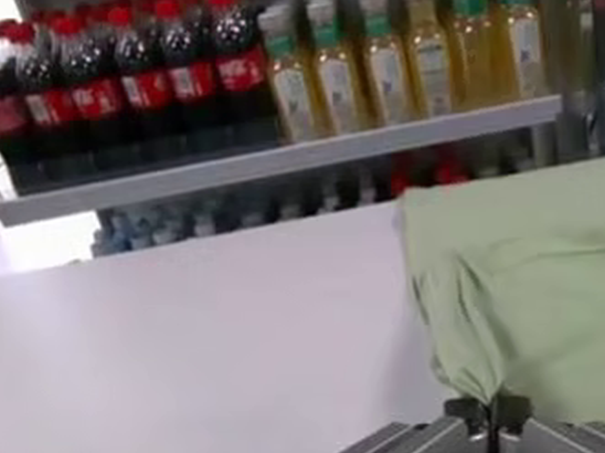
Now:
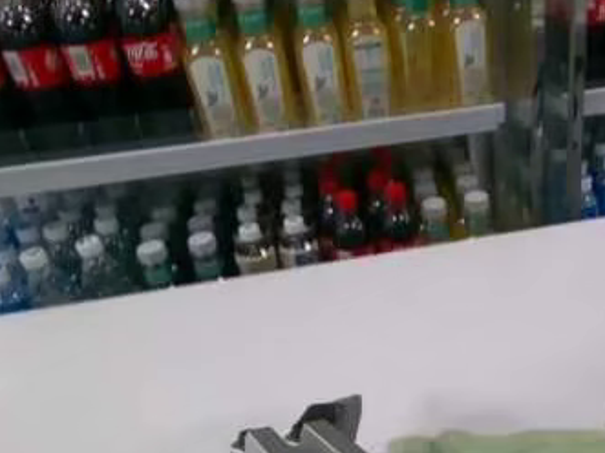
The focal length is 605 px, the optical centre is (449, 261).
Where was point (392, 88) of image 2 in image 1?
[453, 87]
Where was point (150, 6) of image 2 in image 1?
[239, 29]
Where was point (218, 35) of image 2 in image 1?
[297, 51]
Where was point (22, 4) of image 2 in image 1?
[137, 37]
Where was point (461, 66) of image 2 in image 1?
[517, 62]
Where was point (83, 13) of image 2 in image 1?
[185, 40]
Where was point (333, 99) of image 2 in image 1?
[400, 101]
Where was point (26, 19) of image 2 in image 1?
[140, 49]
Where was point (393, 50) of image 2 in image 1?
[453, 51]
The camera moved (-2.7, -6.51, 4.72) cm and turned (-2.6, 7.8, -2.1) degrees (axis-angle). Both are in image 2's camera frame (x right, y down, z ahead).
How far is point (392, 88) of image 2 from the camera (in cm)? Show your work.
Same point in image 1: (453, 87)
Lens distortion: small
With the camera's turn undone = (453, 87) rotated by (2.6, -7.8, 2.1) degrees = (377, 54)
Shift in y = 54 - 88 = -34 px
Pixels from centre = 54 - 261 = -207 px
Depth = (focal length * move down - pixels from centre * move ahead) / shift = (605 * (-6.51) - (-207) * 4.72) / (-34) = (-3938.55 - (-977.04)) / (-34) = -2961.51 / (-34) = 87.1 cm
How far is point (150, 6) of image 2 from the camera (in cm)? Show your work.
Same point in image 1: (239, 29)
Lens distortion: small
With the camera's turn undone = (239, 29) rotated by (2.6, -7.8, 2.1) degrees = (146, -28)
Shift in y = -28 - 6 = -34 px
Pixels from centre = -28 - 261 = -289 px
Depth = (focal length * move down - pixels from centre * move ahead) / shift = (605 * (-6.51) - (-289) * 4.72) / (-34) = (-3938.55 - (-1364.08)) / (-34) = -2574.47 / (-34) = 75.7 cm
